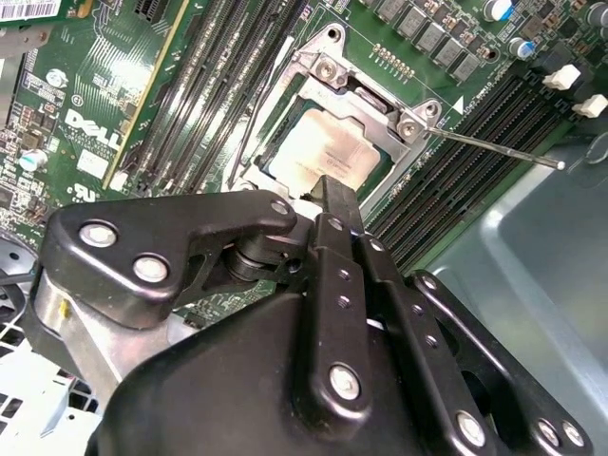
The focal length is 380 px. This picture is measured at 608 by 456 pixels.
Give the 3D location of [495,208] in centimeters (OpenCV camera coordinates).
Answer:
(10.3, -0.9, 20.0)

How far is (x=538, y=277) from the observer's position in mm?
162

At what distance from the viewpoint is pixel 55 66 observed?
0.164 meters

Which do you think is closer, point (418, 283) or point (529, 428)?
point (529, 428)

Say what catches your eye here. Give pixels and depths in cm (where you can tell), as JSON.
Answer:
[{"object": "cpu", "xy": [328, 147], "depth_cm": 17.6}, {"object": "thin socket lever", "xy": [494, 147]}]

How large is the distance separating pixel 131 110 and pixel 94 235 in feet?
0.413

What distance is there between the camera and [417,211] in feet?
0.658

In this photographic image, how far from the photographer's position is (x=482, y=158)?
0.608 feet

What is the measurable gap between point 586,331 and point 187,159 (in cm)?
18.1

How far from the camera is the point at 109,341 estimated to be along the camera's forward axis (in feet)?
0.216

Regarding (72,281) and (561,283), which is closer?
(72,281)

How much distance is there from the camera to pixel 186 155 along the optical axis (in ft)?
0.600

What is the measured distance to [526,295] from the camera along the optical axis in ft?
0.528

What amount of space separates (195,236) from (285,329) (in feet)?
0.095

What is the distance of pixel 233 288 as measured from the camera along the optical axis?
0.107 meters

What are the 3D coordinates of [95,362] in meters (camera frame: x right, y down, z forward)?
(-0.036, 0.024, 0.065)

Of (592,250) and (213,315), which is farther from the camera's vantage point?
(213,315)

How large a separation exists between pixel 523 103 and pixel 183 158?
16.0 centimetres
